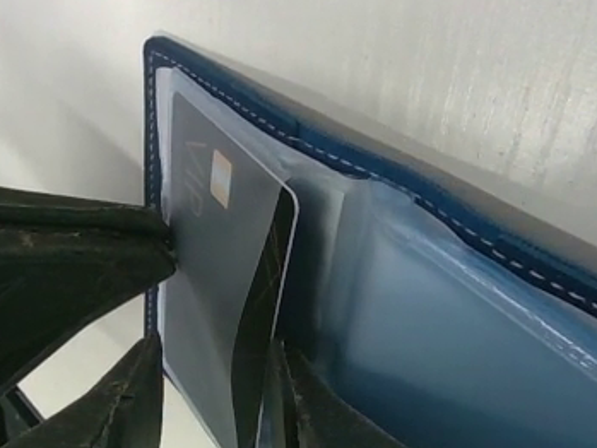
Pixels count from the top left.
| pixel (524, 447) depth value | 10.5cm |
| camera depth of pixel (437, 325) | 11.3cm |
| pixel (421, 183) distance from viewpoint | 11.5cm |
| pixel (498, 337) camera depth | 10.4cm |
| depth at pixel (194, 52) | 15.4cm |
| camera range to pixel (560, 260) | 10.3cm |
